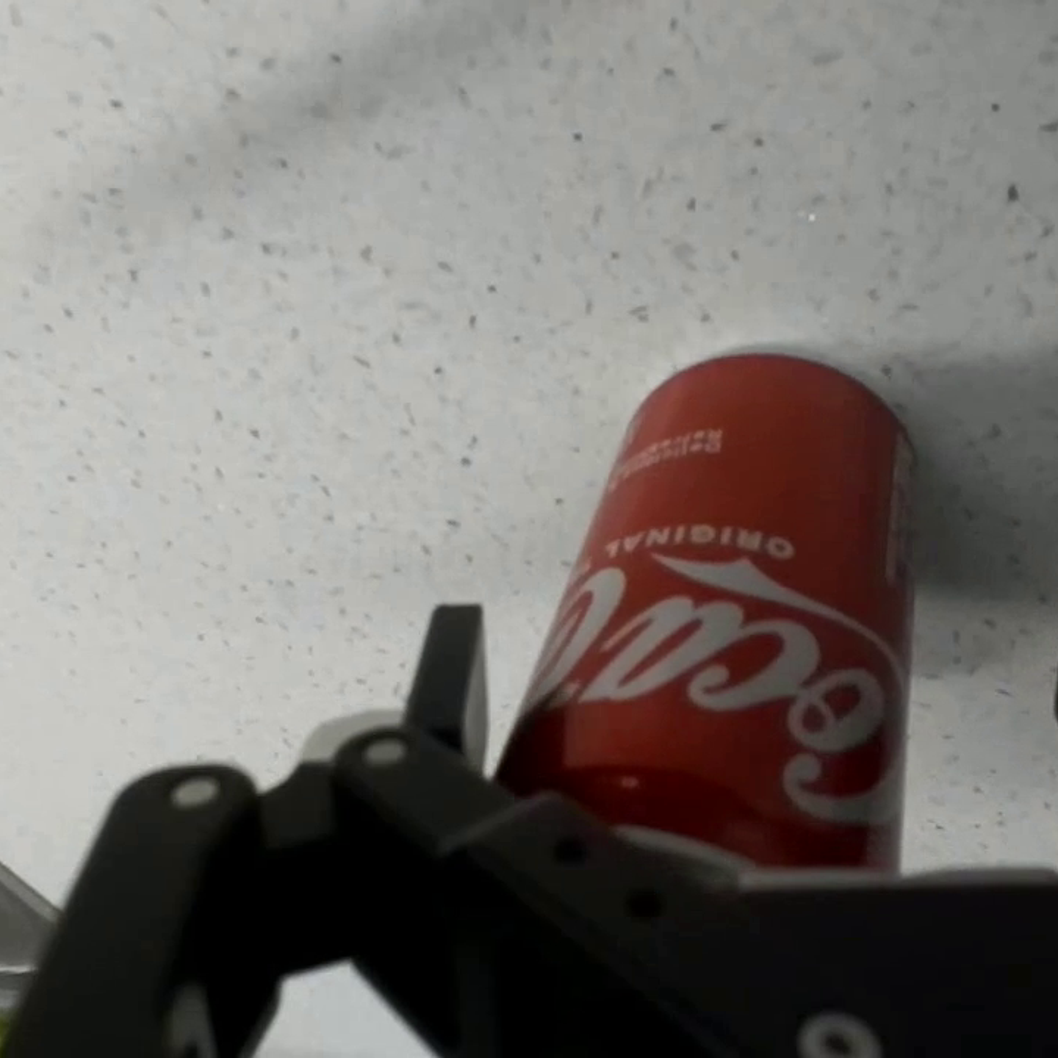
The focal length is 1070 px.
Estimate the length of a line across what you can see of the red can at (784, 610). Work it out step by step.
Physical span: about 5.2 cm
Edges: (563, 599), (909, 617)
Span in pixels = sqrt((909 - 563)^2 + (617 - 599)^2) = 346 px
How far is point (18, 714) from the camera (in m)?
0.37
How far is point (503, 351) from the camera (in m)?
0.21
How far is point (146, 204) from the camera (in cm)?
21.1
